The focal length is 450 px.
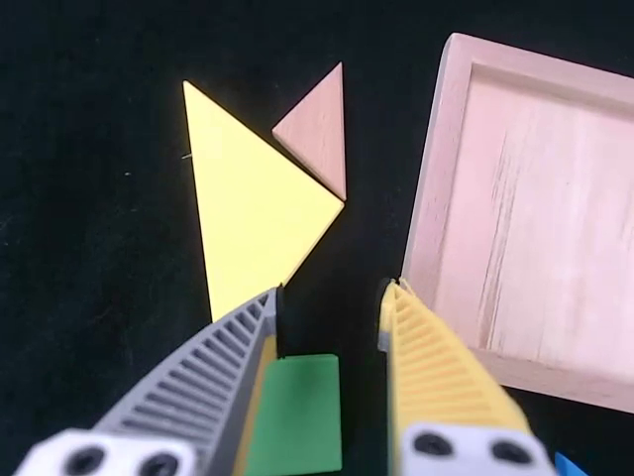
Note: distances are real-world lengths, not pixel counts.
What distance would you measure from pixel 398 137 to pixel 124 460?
132 mm

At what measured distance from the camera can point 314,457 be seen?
137 millimetres

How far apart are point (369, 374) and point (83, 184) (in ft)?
0.375

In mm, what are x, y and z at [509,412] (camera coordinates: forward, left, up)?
(82, -37, -33)

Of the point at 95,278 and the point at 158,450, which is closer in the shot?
the point at 158,450

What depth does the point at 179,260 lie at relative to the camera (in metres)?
0.151

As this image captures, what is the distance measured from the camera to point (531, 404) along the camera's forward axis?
0.508 ft

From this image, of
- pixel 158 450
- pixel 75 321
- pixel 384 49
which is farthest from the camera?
pixel 384 49

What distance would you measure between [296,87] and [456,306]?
0.311 feet

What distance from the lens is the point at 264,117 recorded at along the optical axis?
15.9cm

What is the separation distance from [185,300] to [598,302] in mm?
144

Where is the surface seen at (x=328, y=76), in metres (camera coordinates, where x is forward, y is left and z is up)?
(0.163, -0.008, 0.056)

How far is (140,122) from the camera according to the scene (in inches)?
6.10

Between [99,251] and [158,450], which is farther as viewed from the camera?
[99,251]

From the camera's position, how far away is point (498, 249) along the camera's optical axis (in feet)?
0.523

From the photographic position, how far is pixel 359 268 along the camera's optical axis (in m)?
0.156

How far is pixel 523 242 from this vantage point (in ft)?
0.528

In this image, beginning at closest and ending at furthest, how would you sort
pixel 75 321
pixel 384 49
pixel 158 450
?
1. pixel 158 450
2. pixel 75 321
3. pixel 384 49

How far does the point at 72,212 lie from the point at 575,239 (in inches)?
6.86

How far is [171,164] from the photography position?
0.154 metres

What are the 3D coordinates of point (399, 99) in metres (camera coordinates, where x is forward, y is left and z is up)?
(0.165, -0.034, 0.048)

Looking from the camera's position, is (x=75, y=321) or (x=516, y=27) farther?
(x=516, y=27)

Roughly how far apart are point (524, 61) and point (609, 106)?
0.123 ft
